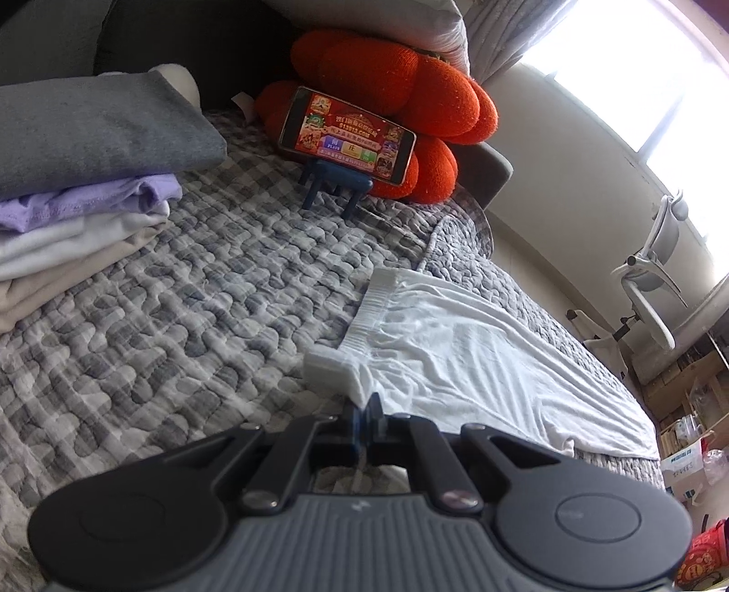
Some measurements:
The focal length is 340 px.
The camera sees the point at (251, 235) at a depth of 305 mm.
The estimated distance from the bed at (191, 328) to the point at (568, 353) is 483 mm.
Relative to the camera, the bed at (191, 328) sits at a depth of 215 mm.
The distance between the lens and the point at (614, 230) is 1652 mm.
